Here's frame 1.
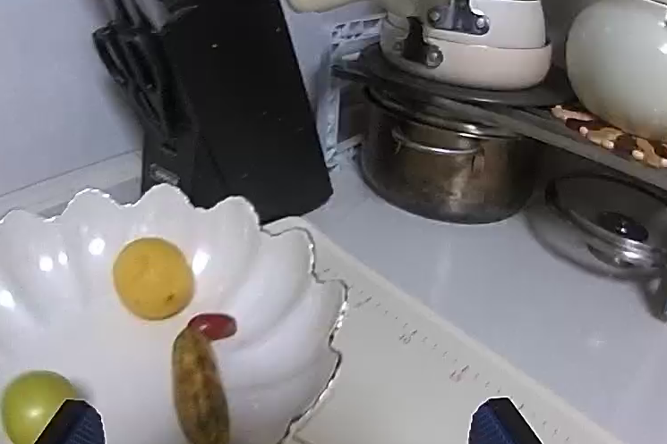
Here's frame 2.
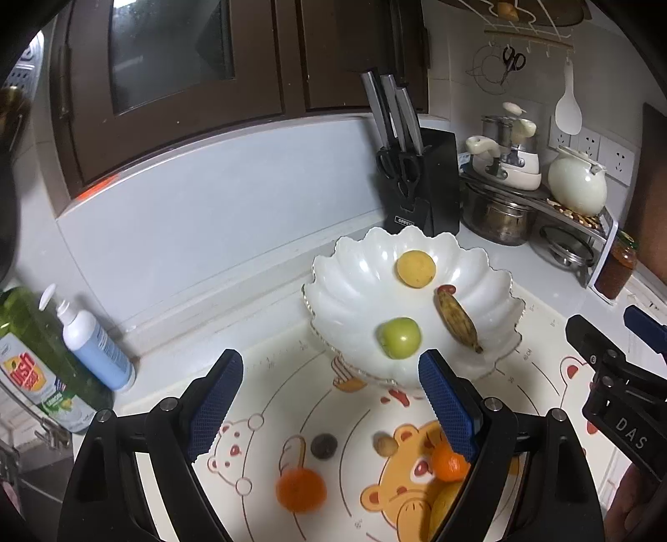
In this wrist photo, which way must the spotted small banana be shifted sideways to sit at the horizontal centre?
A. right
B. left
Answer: B. left
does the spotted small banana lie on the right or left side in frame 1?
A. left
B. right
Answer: A. left
